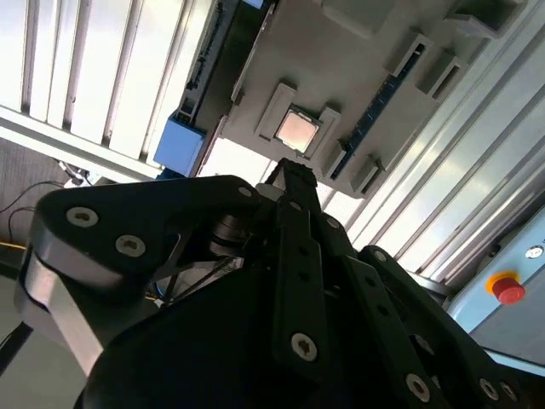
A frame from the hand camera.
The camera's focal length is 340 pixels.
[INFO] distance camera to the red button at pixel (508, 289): 36.7 cm
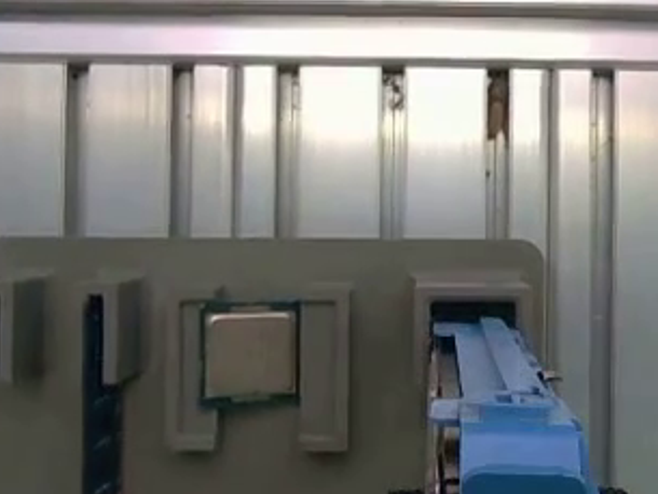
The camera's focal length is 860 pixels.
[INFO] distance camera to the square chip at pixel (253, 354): 31.4 cm
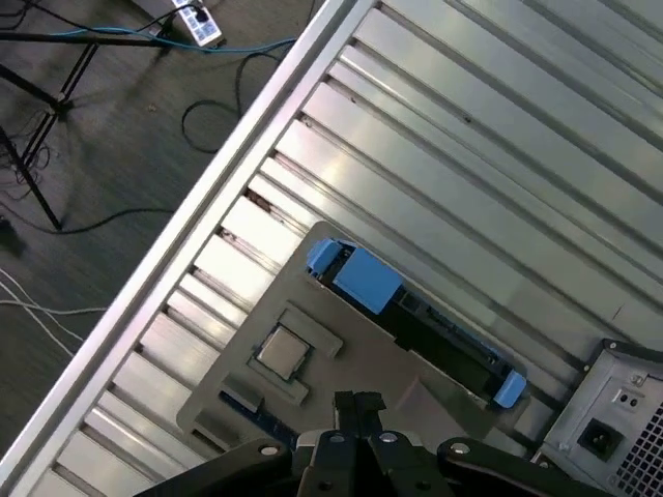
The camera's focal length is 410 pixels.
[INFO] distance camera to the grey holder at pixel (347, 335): 33.5 cm
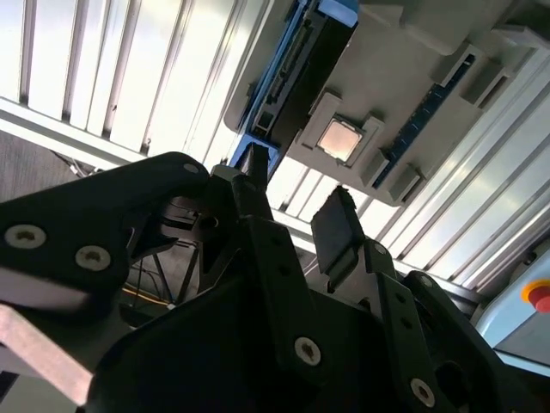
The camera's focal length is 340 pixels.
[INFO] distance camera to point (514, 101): 31.5 cm
